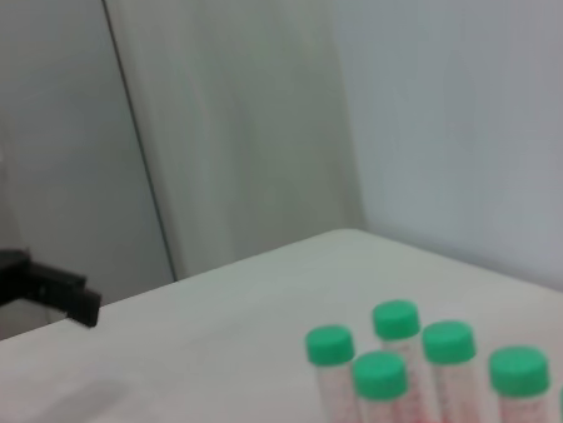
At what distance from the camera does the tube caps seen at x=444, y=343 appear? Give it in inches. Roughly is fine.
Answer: Estimated at 12 inches.
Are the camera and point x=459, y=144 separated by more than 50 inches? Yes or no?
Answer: no
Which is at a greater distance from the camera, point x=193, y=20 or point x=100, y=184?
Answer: Farther: point x=100, y=184
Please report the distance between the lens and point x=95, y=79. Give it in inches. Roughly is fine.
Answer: The camera is 79 inches from point x=95, y=79.
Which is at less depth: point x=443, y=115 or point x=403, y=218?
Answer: Point x=443, y=115.
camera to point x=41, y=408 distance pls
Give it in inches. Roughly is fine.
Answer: 25 inches.
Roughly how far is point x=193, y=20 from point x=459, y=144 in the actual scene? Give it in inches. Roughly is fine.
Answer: Approximately 33 inches.
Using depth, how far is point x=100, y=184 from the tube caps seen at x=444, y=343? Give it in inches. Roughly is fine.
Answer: Somewhere around 72 inches.
